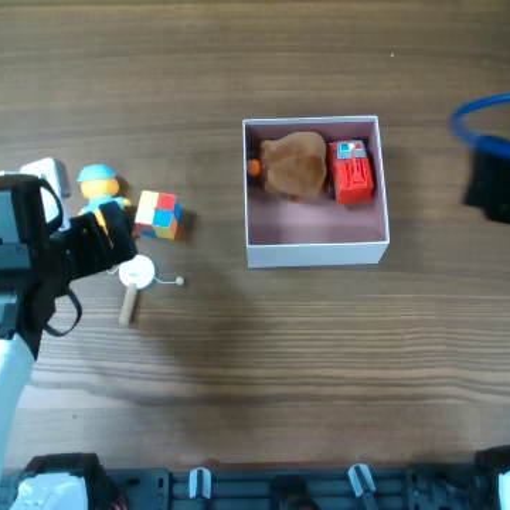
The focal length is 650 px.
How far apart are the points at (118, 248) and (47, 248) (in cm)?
9.0
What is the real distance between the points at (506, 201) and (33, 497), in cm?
52.1
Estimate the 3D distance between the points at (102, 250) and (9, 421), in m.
0.23
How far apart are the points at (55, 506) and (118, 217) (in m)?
0.30
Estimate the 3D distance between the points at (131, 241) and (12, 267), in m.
0.16
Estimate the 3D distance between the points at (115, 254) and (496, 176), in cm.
40.1
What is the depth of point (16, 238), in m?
0.57
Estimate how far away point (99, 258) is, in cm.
69.4
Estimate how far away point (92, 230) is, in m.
0.69
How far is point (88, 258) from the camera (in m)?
0.70
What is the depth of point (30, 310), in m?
0.54
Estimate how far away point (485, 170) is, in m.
0.57
